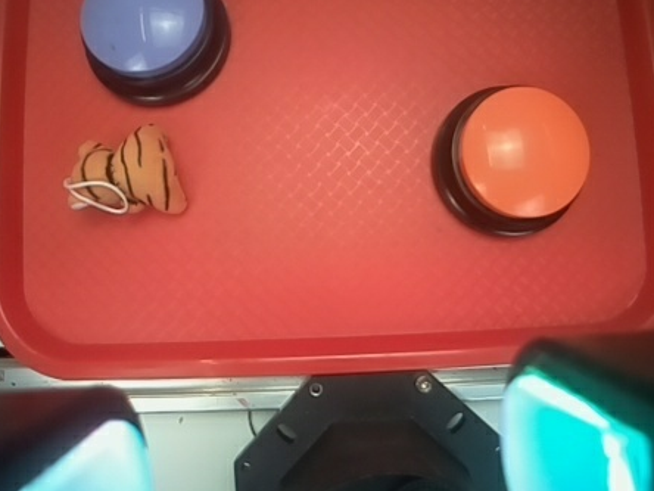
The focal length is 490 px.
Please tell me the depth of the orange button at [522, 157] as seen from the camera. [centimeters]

~25.8 cm.

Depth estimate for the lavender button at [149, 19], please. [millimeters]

~262 mm.

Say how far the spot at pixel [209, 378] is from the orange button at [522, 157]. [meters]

~0.218 m.

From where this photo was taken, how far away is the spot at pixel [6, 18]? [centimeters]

~28.4 cm.

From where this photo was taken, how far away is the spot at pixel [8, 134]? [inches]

~11.2 in.

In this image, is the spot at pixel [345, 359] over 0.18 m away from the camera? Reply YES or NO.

YES.

